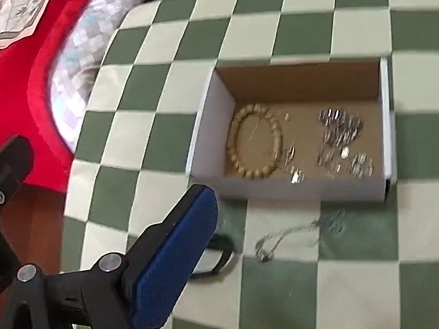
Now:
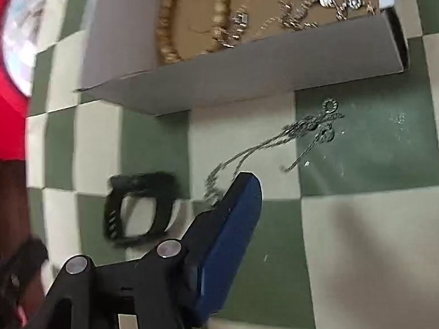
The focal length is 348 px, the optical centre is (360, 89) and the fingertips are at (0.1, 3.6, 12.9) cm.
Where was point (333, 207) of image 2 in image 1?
[336, 268]
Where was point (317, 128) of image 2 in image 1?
[332, 224]
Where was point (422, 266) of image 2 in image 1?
[383, 306]
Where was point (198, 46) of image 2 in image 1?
[259, 162]
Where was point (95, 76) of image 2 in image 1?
[197, 168]
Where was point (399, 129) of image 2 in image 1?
[377, 230]
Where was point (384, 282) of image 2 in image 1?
[360, 313]
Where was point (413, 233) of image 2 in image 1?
[380, 288]
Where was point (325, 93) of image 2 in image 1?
[338, 205]
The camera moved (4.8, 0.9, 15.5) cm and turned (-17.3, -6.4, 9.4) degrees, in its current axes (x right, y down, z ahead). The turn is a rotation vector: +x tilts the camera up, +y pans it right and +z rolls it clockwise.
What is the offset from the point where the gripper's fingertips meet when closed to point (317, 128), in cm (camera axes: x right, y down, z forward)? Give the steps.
In image 1: (332, 224)
Lens distortion: small
With the camera's turn undone = (332, 224) rotated by (17.3, 6.4, -9.4) degrees = (384, 113)
Disparity in x = 384 − 317 = 67 px
Pixels from centre = 384 − 360 = 24 px
Depth = (focal length × move right − pixels from centre × move ahead) ÷ disparity = (348 × 4.8 − 24 × 15.5) ÷ 67 = (1670.4 − 372) ÷ 67 = 1298.4 ÷ 67 = 19.4 cm
Right of the camera = (x − centre x) × depth ÷ focal length = (317 − 360) × 19.4 ÷ 348 = -2.4 cm
Down from the camera = (y − centre y) × depth ÷ focal length = (128 − 89) × 19.4 ÷ 348 = 2.2 cm
Offset = (right, down, depth) − fingertips = (-2.4, 2.2, 19.4) − (0.1, 3.6, 12.9) = (-2.5, -1.4, 6.5) cm
Between the fingers? no
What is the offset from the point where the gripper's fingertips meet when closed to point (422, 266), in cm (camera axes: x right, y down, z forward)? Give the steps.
In image 1: (383, 306)
Lens distortion: too large to triangulate
Depth by eye ≈ 15.9 cm
Right of the camera ≈ 3.2 cm
Down from the camera ≈ 9.1 cm
Offset = (right, down, depth) − fingertips = (3.2, 9.1, 15.9) − (0.1, 3.6, 12.9) = (3.1, 5.5, 3.0) cm
Between the fingers? no
